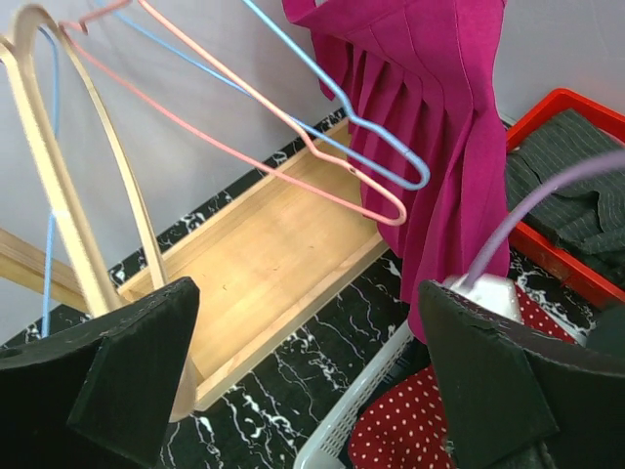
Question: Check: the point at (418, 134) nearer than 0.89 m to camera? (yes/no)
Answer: Yes

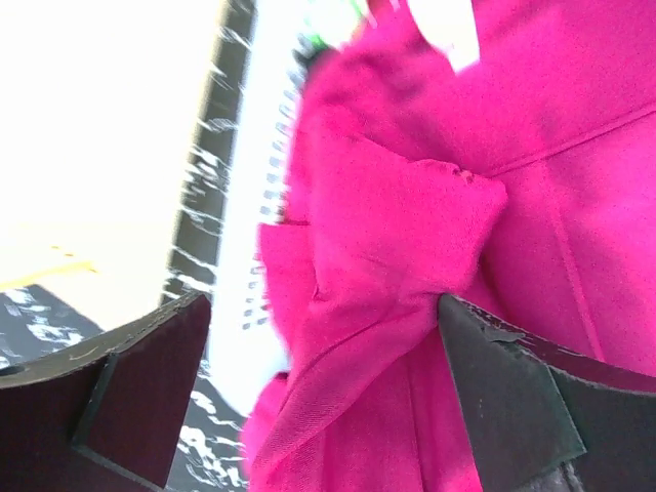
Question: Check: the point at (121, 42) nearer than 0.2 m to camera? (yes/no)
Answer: No

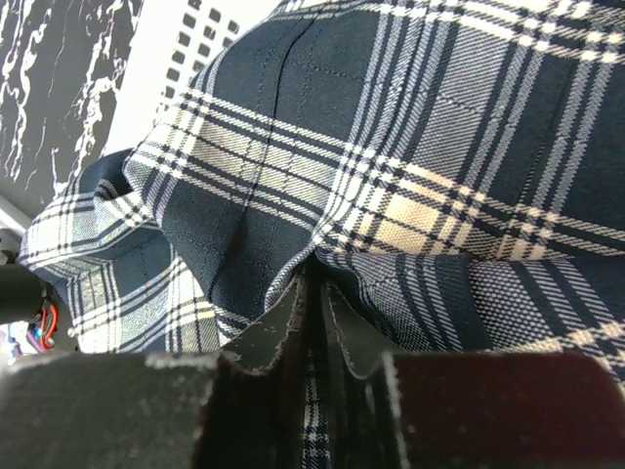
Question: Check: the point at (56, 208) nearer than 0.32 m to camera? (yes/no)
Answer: Yes

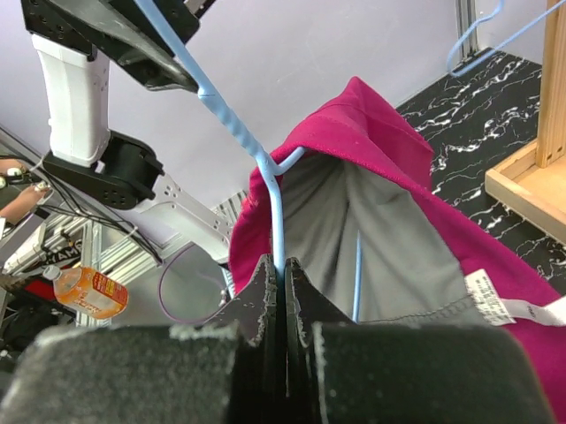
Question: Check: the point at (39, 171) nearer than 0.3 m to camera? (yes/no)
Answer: No

